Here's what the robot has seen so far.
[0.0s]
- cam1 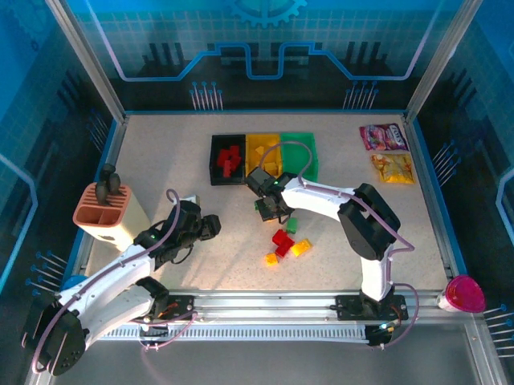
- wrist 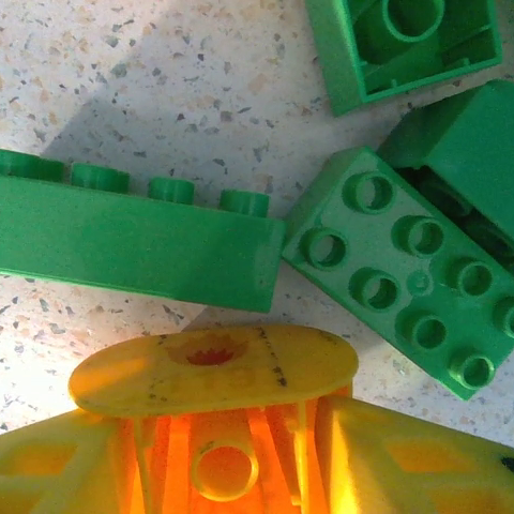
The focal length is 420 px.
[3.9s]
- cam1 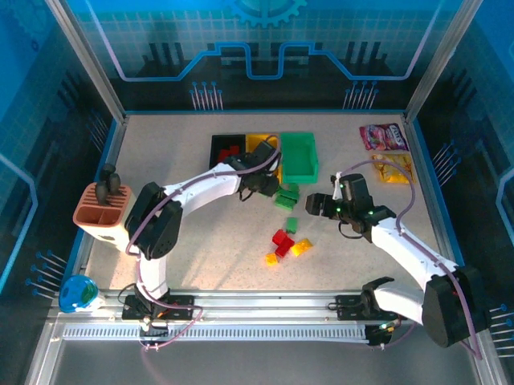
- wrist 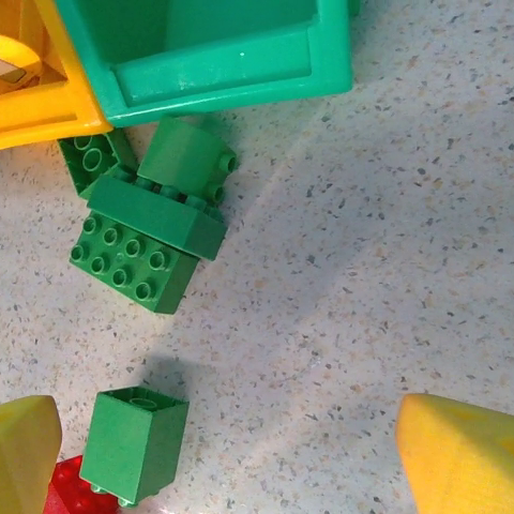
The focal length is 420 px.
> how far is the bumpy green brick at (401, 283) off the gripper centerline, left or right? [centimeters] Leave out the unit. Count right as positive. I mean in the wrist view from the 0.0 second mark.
4.1
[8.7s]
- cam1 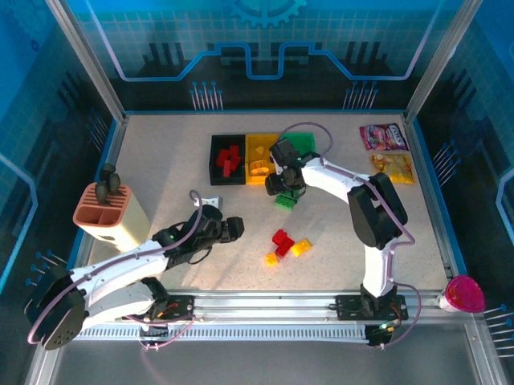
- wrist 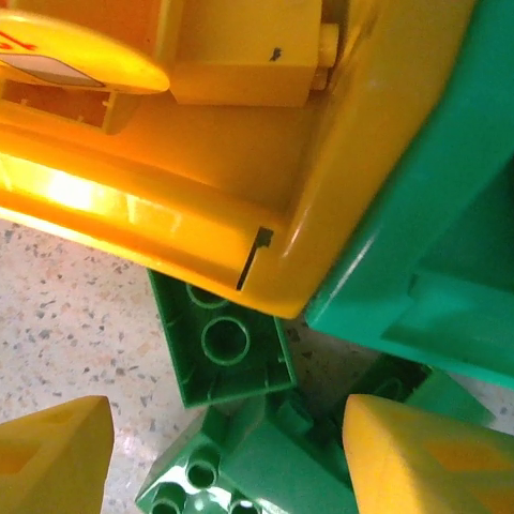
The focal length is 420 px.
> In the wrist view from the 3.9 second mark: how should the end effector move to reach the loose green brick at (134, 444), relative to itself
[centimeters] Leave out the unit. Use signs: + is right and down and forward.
(-3.8, 7.6, 5.6)
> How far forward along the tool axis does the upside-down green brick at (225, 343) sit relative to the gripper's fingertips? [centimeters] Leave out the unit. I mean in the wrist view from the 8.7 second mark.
2.7
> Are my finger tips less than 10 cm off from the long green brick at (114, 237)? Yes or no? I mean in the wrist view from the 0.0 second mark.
yes
